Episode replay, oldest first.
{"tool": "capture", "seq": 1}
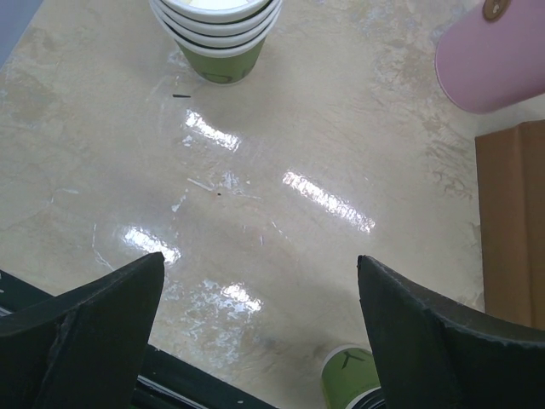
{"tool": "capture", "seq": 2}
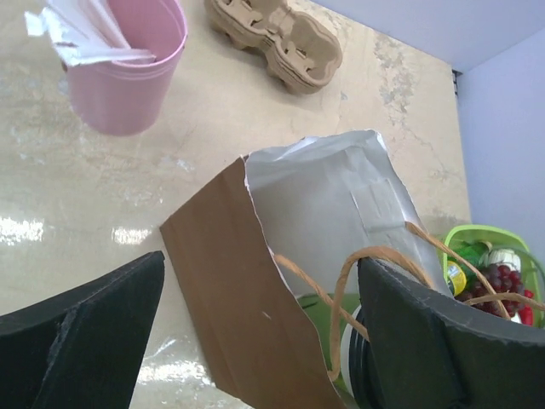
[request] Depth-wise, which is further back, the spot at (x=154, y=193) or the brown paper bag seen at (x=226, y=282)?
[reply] the spot at (x=154, y=193)
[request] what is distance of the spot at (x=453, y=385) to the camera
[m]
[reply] About 0.069 m from the camera.
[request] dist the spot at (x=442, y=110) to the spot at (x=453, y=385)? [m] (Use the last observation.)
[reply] Best guess: 0.796 m.
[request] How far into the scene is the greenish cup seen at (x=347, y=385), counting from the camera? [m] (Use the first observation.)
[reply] 0.267 m or so.
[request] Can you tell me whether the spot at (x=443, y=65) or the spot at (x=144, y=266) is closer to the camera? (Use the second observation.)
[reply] The nearer one is the spot at (x=144, y=266).
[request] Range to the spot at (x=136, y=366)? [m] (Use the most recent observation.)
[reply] 0.118 m, roughly.
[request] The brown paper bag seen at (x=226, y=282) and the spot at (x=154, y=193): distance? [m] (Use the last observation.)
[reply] Close to 0.188 m.
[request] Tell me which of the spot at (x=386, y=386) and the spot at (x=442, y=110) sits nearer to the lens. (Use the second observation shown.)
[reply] The spot at (x=386, y=386), by the look of it.
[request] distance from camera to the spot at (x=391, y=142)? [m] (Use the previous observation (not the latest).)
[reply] 0.344 m from the camera.
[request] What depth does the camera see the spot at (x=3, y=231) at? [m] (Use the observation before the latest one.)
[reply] Its depth is about 0.304 m.
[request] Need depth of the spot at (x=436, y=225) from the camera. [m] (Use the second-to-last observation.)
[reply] It's 0.353 m away.
